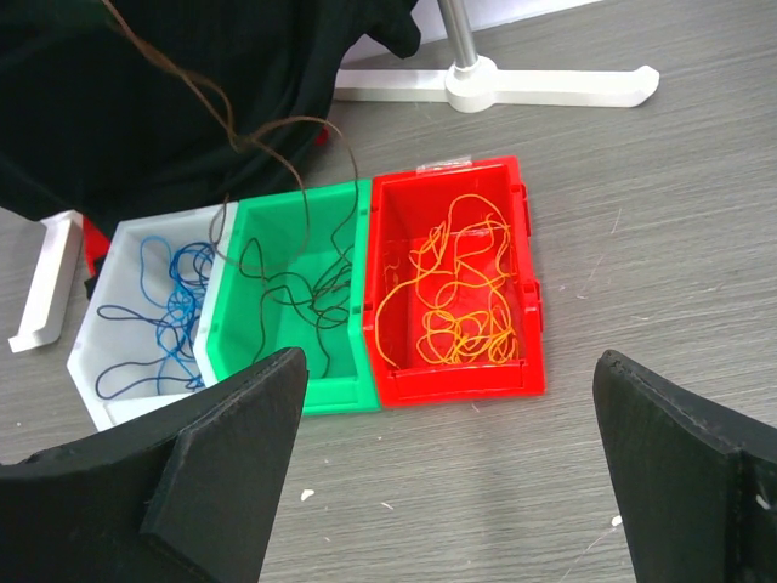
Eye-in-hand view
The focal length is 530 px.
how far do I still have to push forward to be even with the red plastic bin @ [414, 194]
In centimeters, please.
About 26.3 cm.
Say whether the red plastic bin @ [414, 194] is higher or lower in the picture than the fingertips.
Higher.
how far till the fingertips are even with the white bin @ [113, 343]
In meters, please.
About 0.169 m.
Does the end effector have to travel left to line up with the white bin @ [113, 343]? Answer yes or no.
Yes.
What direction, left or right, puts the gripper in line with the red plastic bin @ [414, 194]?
Left.
